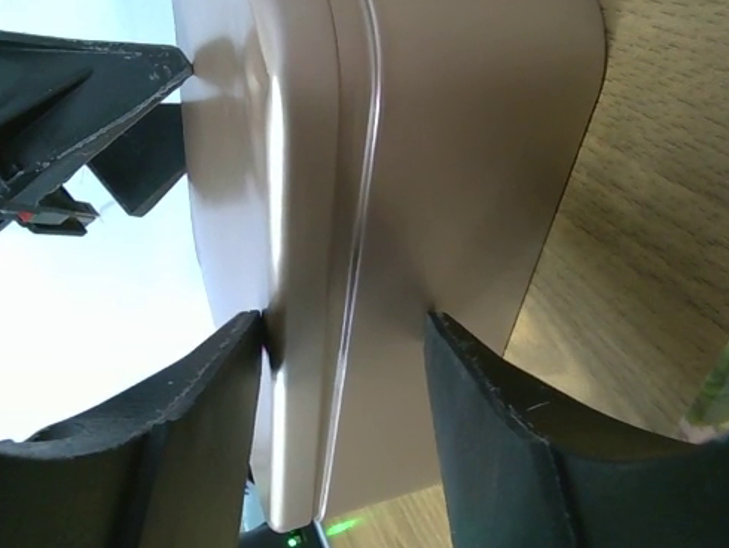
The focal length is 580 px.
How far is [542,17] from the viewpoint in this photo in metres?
0.115

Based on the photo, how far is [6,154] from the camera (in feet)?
0.664

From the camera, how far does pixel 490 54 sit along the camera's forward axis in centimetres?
11.1

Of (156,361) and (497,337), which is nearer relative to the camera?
(497,337)

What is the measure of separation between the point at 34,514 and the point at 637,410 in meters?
0.123

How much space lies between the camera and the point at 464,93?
0.111 metres

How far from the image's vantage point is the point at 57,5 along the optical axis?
1.446 feet

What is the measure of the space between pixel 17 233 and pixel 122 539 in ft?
1.829

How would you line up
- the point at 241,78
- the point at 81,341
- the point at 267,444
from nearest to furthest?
1. the point at 241,78
2. the point at 267,444
3. the point at 81,341

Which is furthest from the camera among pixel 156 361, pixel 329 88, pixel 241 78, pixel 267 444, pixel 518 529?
pixel 156 361

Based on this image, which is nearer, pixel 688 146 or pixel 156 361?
pixel 688 146

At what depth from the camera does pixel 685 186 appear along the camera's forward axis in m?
0.111

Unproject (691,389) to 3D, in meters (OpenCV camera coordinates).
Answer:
(0.065, 0.023, 0.117)

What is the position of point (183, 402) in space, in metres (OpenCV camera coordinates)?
(-0.027, 0.019, 0.085)

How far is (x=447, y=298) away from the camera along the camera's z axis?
146 millimetres

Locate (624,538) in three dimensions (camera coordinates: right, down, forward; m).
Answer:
(0.021, 0.021, 0.046)

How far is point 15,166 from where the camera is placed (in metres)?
0.202

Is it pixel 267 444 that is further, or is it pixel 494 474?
pixel 267 444

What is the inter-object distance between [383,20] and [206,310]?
23.69 inches

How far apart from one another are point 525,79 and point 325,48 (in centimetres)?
4.1

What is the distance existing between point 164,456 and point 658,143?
0.344ft

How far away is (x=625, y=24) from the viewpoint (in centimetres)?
11.8
